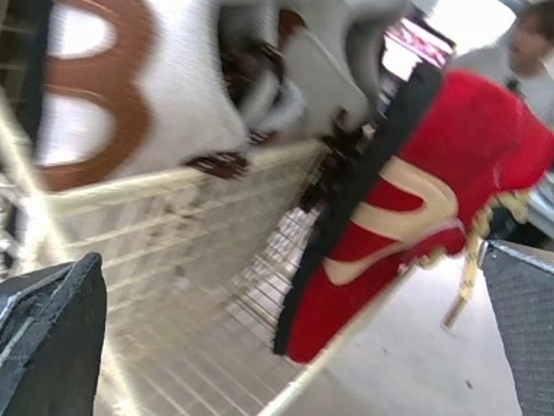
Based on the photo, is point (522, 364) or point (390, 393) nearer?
point (522, 364)

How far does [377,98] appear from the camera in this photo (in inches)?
10.36

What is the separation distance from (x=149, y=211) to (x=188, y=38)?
58 mm

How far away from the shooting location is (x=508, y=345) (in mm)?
98

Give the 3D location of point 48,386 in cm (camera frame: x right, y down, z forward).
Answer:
(-2.9, 2.2, 6.8)

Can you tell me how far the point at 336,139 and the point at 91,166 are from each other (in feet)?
0.42

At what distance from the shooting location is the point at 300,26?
245 mm

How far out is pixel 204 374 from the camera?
302 mm

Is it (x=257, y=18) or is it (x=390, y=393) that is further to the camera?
(x=390, y=393)

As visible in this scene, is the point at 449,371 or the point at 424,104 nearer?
the point at 424,104

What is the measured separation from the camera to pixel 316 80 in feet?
0.82

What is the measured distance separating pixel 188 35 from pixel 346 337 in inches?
7.10

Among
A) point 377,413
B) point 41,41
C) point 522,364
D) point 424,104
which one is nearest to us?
point 522,364

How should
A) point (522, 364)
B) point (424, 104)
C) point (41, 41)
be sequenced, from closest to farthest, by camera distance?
point (522, 364)
point (41, 41)
point (424, 104)

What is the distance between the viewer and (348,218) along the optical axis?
25.6cm

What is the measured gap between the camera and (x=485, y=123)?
23.8 centimetres

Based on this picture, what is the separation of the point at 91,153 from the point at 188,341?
0.17 meters

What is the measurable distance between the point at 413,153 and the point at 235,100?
0.09 m

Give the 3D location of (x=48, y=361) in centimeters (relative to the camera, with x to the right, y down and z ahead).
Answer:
(-2.9, 1.9, 6.9)

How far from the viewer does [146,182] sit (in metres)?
0.17

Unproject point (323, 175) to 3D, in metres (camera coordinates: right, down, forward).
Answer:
(0.022, -0.016, 0.278)

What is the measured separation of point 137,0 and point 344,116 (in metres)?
0.13

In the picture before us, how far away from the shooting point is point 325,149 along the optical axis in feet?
0.87
